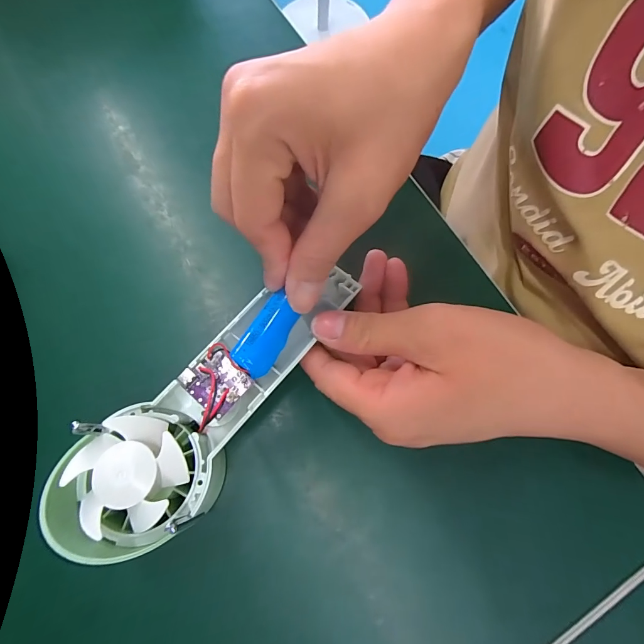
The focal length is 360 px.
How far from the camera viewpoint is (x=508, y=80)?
21.5 cm

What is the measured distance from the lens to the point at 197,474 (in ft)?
0.544

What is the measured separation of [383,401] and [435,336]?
3.6 centimetres

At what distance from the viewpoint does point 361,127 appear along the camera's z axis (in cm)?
13.2

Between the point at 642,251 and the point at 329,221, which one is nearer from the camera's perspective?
the point at 329,221

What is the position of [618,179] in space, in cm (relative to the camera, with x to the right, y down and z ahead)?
(14.4, -6.9, 17.4)

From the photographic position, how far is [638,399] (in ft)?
0.483

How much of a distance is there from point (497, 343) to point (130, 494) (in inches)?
6.30

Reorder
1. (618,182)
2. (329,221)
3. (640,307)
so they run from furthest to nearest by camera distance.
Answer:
1. (640,307)
2. (618,182)
3. (329,221)

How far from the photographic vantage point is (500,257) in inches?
9.74

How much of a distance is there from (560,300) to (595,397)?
108 millimetres

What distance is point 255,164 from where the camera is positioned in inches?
5.15

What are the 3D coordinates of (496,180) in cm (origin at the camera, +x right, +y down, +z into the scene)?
(11.8, -9.6, 24.3)

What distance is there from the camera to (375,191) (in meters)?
0.145

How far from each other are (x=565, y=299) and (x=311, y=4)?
1.678 m

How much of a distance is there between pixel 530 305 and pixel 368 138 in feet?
0.590

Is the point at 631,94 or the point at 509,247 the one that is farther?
the point at 509,247

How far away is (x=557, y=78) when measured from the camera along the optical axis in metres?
0.155

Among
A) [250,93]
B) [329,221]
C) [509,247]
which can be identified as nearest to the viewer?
[250,93]

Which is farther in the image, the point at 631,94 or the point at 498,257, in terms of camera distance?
the point at 498,257

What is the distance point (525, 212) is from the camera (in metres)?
0.208

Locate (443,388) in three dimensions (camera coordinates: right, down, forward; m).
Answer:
(0.050, 0.027, 0.147)

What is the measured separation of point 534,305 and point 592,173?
0.097 meters
